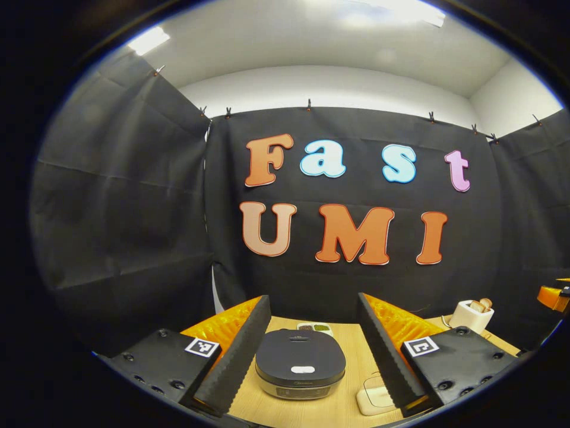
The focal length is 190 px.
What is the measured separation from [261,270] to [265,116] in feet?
3.394

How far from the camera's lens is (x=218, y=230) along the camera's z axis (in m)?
1.081

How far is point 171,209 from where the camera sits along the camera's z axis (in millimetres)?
818

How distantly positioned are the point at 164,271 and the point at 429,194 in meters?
1.309

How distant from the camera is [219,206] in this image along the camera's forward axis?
1.083m

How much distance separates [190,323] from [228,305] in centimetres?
33.4

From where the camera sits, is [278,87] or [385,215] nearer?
[385,215]

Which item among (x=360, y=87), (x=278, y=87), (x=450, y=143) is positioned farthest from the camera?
(x=278, y=87)

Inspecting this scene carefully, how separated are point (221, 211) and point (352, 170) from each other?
773 mm

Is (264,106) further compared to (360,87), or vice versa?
(264,106)

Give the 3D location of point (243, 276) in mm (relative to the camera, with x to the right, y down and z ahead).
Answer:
(-257, 423, 1069)

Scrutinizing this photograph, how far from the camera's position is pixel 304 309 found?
2.935 ft

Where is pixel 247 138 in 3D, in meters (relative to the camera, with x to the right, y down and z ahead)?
(-0.239, -0.512, 1.055)

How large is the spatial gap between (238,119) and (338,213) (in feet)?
3.064

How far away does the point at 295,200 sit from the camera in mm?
937

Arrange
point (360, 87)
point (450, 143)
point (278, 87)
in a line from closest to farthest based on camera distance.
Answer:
point (450, 143) < point (360, 87) < point (278, 87)

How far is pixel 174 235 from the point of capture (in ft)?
2.696

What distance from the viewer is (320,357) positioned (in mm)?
342

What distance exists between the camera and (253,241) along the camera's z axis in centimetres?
100.1

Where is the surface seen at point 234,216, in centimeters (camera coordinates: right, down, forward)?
(-29.6, 1.3, 107.8)

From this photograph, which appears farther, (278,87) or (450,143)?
(278,87)

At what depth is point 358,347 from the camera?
0.551 metres

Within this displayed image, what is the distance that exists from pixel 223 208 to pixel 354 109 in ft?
3.276
